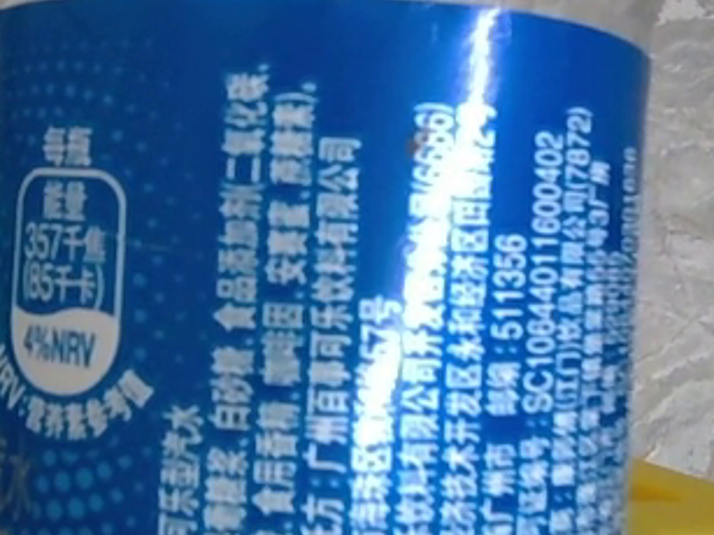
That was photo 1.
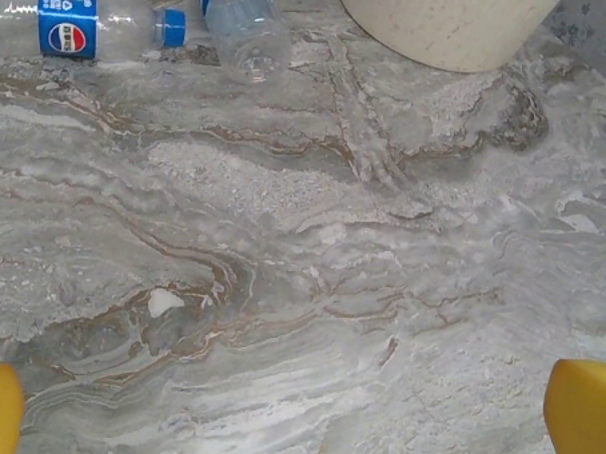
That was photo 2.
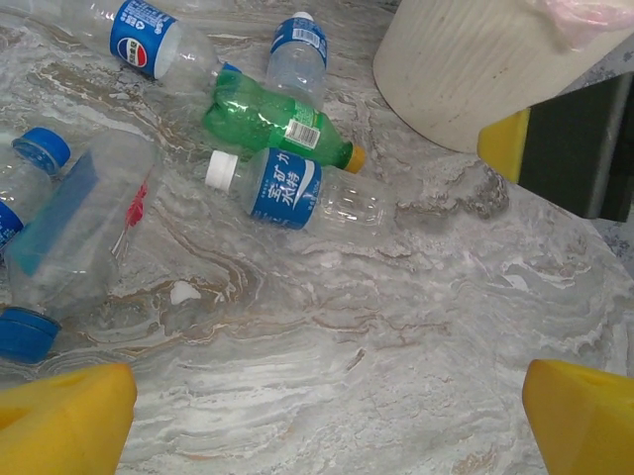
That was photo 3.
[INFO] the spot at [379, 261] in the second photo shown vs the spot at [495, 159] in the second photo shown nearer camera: spot at [379, 261] in the second photo shown
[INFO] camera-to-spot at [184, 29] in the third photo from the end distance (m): 0.054
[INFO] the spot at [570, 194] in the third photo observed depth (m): 0.169
